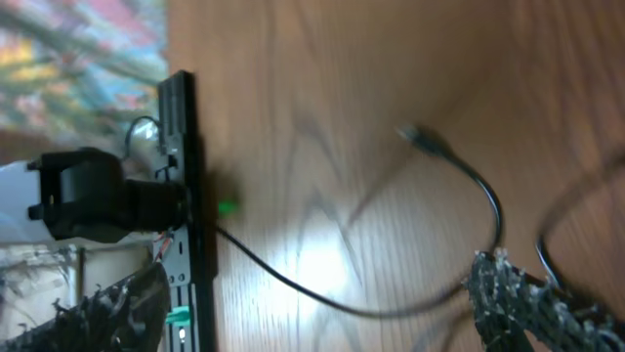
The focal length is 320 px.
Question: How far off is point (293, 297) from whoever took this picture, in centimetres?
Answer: approximately 33.7 cm

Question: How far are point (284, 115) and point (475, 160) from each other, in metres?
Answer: approximately 0.213 m

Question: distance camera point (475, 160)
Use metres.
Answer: approximately 0.269 m

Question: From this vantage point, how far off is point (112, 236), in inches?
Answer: approximately 13.5 in

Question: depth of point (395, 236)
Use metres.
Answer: approximately 0.292 m

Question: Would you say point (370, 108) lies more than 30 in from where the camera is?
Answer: nope

